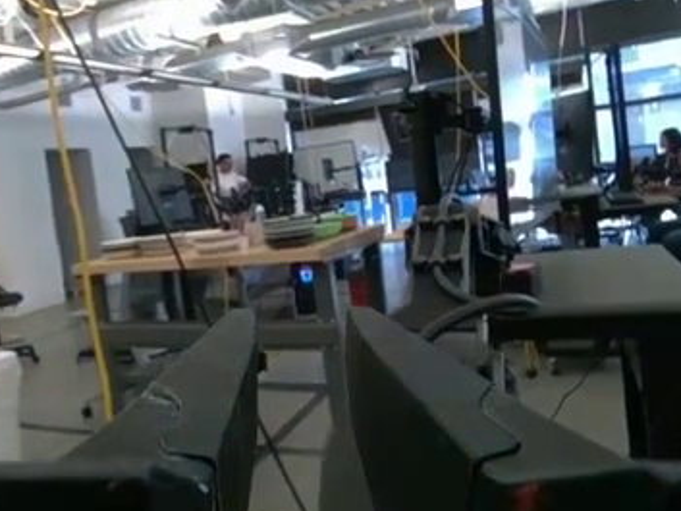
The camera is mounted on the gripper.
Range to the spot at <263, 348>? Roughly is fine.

2.5 m or so.

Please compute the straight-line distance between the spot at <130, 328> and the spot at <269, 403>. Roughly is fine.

It's about 1.0 m.

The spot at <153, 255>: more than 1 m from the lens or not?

yes

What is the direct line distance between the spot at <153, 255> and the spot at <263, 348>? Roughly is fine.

About 0.7 m, straight-line.

